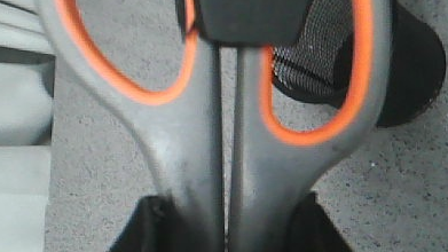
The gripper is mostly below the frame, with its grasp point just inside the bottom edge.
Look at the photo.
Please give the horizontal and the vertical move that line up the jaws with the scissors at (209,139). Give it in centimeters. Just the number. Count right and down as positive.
-0.4, -2.5
